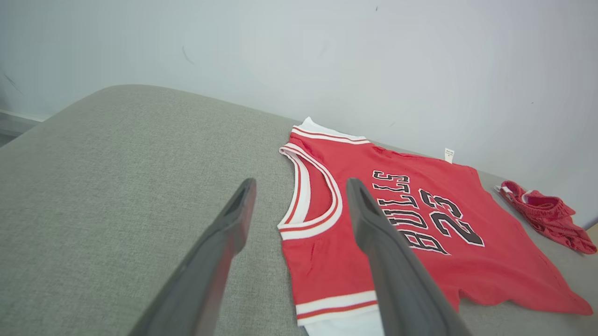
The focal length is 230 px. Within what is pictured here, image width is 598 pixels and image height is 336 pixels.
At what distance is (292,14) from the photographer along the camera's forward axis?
49.1 cm

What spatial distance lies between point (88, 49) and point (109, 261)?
1.898 feet

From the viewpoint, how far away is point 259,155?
0.310 m

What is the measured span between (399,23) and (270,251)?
0.562 meters

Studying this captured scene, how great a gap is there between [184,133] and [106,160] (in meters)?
0.093

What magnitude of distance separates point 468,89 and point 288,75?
19.24 inches

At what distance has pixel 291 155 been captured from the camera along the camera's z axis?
32.3cm

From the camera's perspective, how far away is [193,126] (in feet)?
1.061

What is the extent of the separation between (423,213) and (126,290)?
32.5cm

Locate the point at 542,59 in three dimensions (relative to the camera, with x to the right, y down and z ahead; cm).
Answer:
(65.6, -27.5, 57.1)

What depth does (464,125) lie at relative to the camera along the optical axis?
67.1 cm

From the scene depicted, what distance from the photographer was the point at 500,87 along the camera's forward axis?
61.0cm

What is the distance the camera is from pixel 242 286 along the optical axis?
181 millimetres

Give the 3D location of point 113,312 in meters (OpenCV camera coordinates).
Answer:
(-0.123, 0.102, 0.147)

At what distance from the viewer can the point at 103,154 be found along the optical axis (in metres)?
0.244

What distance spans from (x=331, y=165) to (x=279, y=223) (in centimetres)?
12.9

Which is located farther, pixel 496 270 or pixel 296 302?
pixel 496 270

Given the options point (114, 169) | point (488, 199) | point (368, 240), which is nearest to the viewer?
point (368, 240)

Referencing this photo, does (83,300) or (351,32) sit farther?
(351,32)

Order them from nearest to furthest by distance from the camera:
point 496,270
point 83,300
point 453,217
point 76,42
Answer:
point 83,300
point 496,270
point 453,217
point 76,42

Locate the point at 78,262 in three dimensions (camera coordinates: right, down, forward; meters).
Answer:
(-0.161, 0.074, 0.161)

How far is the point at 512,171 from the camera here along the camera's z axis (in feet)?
2.585
